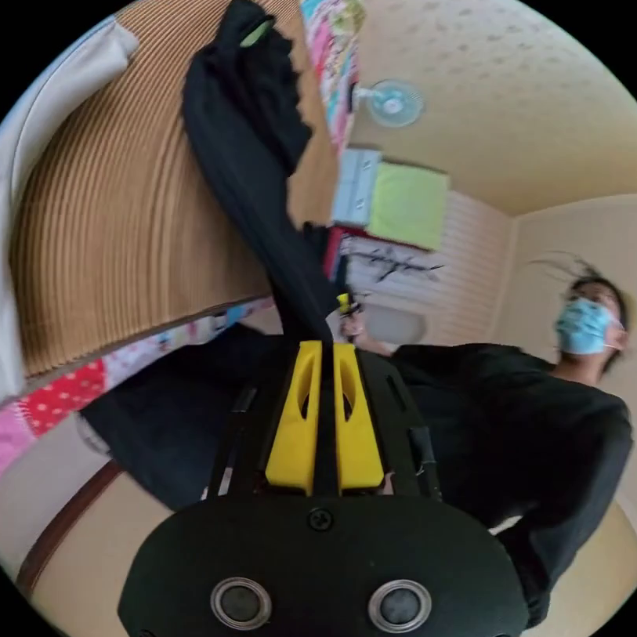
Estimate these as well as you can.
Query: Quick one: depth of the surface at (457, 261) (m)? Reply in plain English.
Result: Somewhere near 2.68 m.
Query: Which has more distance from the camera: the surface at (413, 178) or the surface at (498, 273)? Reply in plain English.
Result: The surface at (498, 273), I'd say.
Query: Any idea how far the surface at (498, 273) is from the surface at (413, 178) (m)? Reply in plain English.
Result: roughly 1.90 m
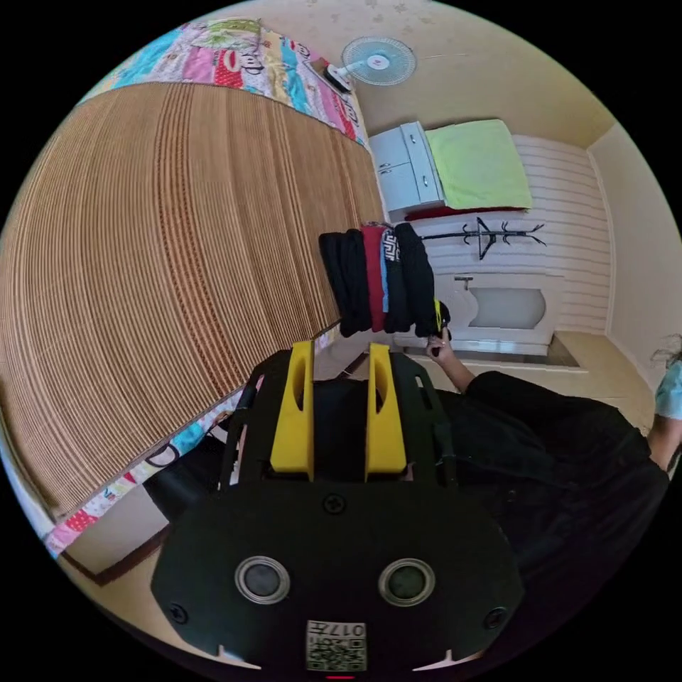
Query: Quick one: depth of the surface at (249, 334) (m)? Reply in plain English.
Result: Somewhere near 0.41 m.
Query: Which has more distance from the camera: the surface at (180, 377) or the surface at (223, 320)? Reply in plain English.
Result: The surface at (223, 320), I'd say.
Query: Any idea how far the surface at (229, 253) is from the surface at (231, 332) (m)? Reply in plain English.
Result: roughly 0.17 m
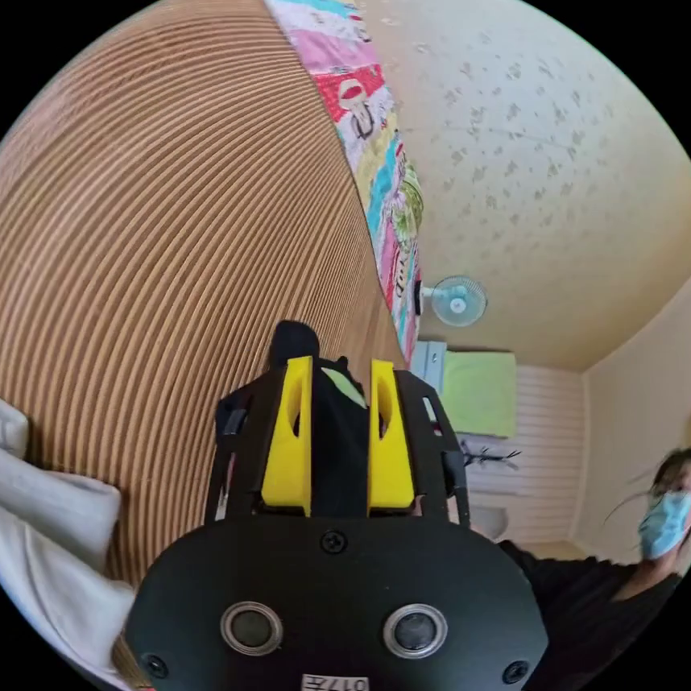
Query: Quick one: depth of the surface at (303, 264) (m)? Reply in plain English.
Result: Somewhere near 0.26 m.
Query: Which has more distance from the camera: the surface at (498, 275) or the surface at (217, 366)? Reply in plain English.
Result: The surface at (498, 275), I'd say.
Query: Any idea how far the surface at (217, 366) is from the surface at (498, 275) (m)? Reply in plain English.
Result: roughly 1.88 m
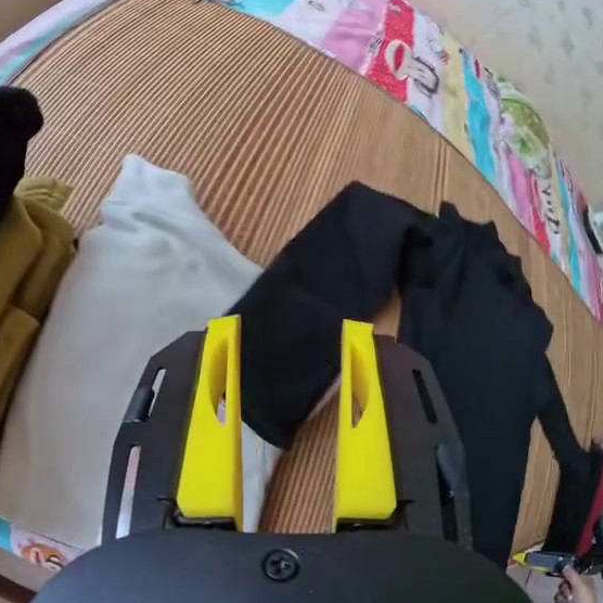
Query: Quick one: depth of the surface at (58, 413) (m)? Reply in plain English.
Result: Somewhere near 0.21 m.
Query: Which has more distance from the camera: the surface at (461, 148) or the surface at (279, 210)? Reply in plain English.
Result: The surface at (461, 148), I'd say.
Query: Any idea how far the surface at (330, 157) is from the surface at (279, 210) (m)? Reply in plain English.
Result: roughly 0.14 m
